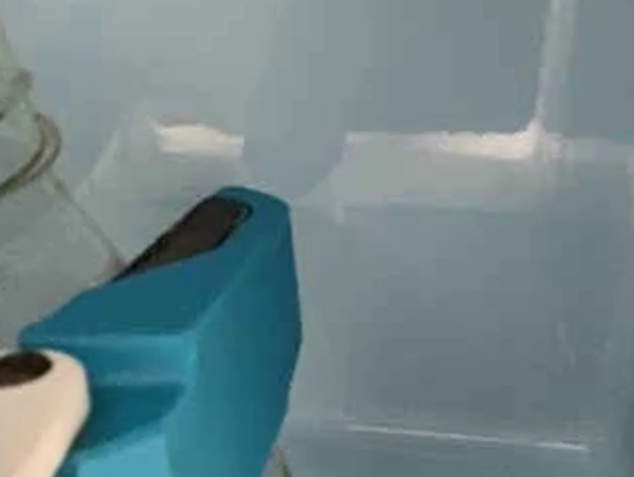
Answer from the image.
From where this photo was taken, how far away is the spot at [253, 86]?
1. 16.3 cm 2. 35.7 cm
1
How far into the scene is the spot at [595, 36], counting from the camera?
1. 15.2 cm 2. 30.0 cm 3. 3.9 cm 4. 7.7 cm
1
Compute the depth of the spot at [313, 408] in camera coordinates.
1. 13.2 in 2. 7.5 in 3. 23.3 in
2
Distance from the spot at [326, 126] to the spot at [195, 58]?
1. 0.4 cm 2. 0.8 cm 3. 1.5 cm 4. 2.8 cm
4
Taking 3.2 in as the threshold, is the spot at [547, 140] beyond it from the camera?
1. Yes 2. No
1
